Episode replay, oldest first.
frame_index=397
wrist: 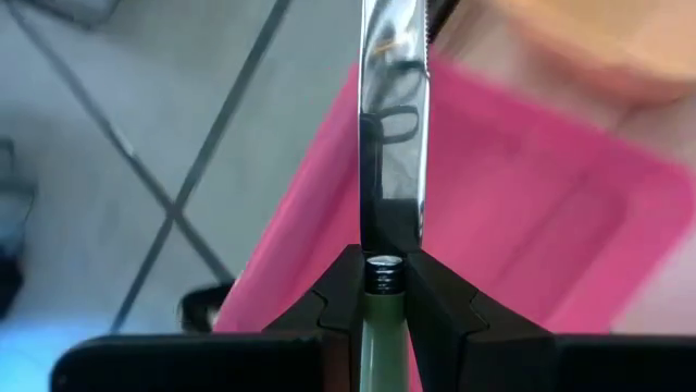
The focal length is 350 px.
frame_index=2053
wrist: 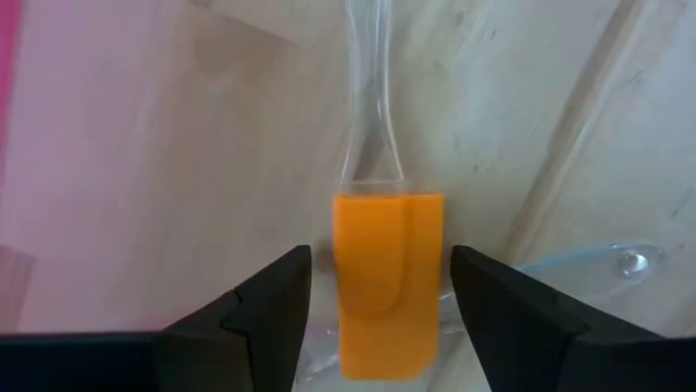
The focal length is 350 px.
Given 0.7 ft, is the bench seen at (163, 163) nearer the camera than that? yes
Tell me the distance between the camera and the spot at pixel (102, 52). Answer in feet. 0.3
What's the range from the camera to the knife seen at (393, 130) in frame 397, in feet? 0.3
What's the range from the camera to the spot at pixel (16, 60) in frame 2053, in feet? 0.3
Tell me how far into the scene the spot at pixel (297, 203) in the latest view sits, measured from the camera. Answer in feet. 0.4
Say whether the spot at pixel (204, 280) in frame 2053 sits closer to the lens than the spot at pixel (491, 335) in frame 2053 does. no
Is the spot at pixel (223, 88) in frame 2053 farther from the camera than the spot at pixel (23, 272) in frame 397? no
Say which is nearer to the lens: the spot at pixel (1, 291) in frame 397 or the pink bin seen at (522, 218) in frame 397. pink bin seen at (522, 218) in frame 397
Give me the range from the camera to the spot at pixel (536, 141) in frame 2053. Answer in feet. 0.3
